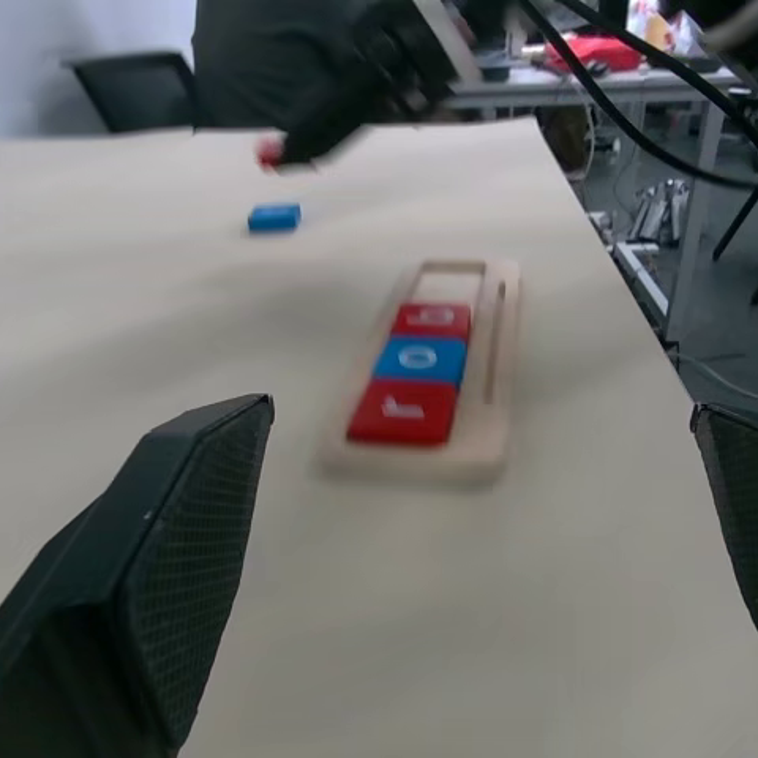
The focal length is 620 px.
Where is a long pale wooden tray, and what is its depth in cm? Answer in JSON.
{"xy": [471, 458], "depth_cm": 20.6}
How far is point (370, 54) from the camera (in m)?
0.261
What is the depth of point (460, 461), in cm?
20.6
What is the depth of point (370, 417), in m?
0.214
